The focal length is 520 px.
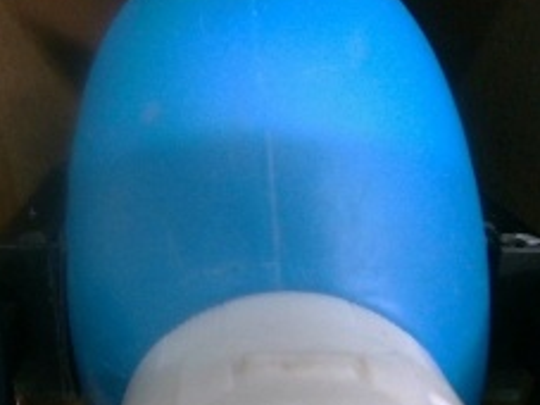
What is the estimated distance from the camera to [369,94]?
75mm

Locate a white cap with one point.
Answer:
(296,382)

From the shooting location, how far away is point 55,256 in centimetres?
7.4

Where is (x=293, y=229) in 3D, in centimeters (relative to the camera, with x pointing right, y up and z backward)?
(0.3, -0.3, -6.8)

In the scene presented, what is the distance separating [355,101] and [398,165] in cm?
1.1

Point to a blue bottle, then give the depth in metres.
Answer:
(277, 163), 0.069 metres

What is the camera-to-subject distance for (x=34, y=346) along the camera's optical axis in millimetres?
77

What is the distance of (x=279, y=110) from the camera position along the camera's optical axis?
70 mm

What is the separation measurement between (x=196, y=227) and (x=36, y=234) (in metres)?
0.026

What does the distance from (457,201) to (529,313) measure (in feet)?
0.069

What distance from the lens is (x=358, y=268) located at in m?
0.069

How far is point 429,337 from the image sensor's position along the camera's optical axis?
73 millimetres

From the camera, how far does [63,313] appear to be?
76mm

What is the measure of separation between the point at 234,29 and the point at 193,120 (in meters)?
0.015

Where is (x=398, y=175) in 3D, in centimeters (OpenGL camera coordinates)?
(1.7, 0.4, -7.4)

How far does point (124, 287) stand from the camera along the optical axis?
68mm
